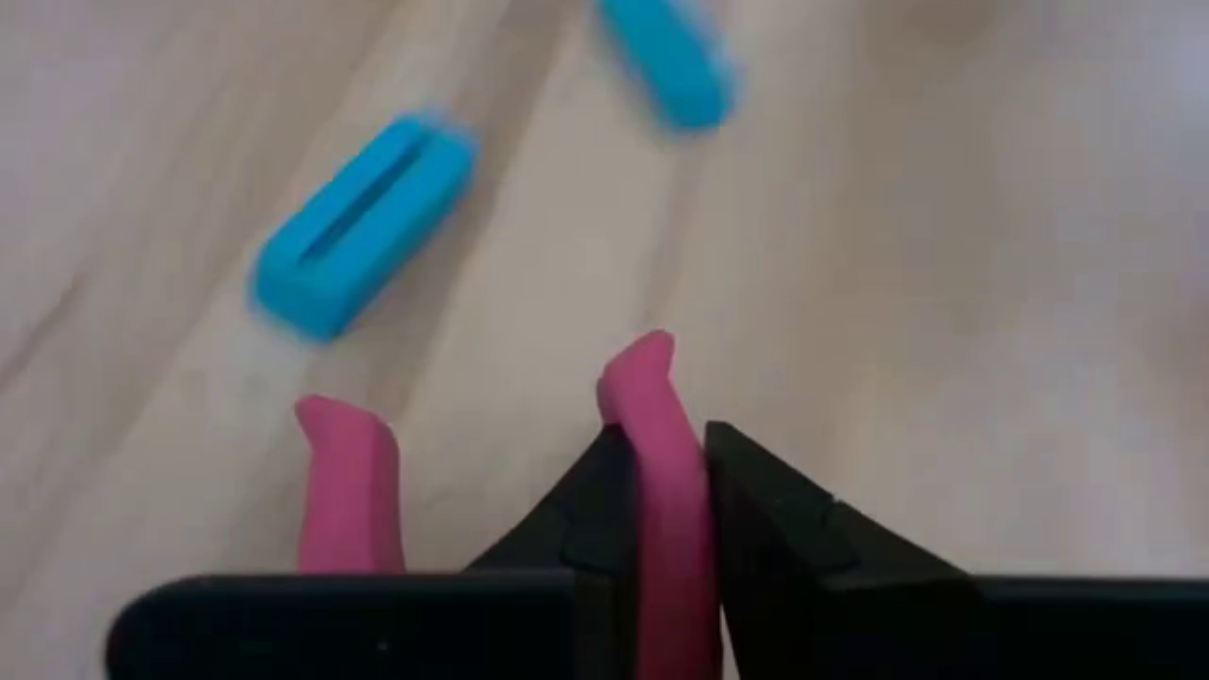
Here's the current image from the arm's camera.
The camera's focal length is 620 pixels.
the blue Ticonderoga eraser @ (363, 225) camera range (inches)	5.1
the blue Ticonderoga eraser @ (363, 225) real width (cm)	2.2
